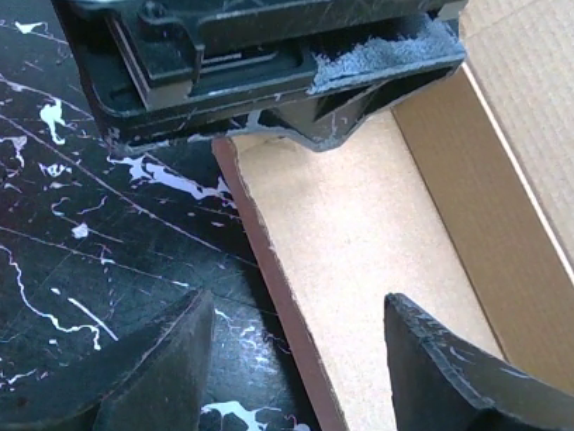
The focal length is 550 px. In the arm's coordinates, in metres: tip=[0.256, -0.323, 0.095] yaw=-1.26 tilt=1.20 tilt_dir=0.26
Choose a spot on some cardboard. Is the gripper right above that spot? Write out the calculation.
Cardboard: pixel (571, 175)
Spot straight below the gripper: (272, 347)
Gap right in the image ≈ 0.102 m
Gap up in the image ≈ 0.056 m
Image right, in the arm's axes = (cos(yaw), sin(yaw)) = (cos(-1.26), sin(-1.26)) = (0.306, -0.952)
Image up, in the arm's axes = (-sin(yaw), cos(yaw)) = (0.952, 0.306)
Move = gap right × image right + gap up × image up = 0.102 × (0.306, -0.952) + 0.056 × (0.952, 0.306) = (0.085, -0.080) m
Target = tip + move = (0.256, -0.323) + (0.085, -0.080) = (0.341, -0.403) m
Length of the move = √(0.085² + (-0.080)²) = 0.117 m
Lined up (within 0.02 m)? 0.117 ≥ 0.02, so no
